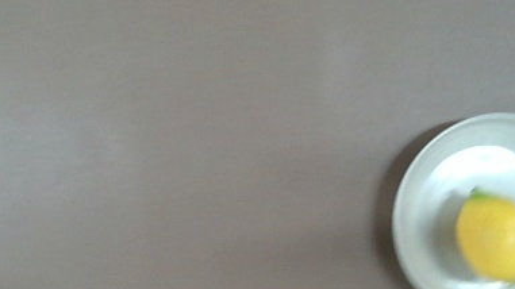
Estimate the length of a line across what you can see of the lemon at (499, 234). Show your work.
Real size ≈ 7.2 cm
Opposite edges: (485, 277), (510, 202)
Size in pixels = √((510 - 485)² + (277 - 202)²) = 79 px
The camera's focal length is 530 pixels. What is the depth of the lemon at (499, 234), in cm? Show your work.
Distance from the camera = focal length · real size / size in pixels = 530 · 7.2 / 79 = 48.3 cm
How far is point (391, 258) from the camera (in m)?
0.52
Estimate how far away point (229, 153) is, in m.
0.51
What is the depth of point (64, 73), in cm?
49.6
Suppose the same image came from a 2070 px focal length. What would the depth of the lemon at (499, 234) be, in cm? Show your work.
Distance from the camera = focal length · real size / size in pixels = 2070 · 7.2 / 79 = 188.7 cm
